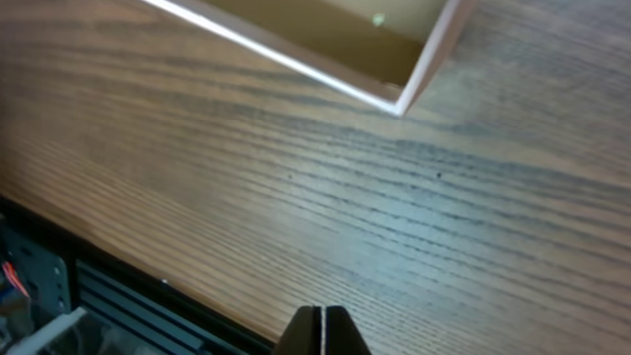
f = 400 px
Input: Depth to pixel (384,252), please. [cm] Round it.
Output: approximately 24cm
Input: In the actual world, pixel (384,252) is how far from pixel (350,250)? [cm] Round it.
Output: approximately 2cm
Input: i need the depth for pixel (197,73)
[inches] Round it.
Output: approximately 9in
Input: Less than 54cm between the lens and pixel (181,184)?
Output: yes
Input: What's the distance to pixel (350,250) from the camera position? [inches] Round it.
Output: approximately 10in
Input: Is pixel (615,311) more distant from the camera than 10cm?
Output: yes
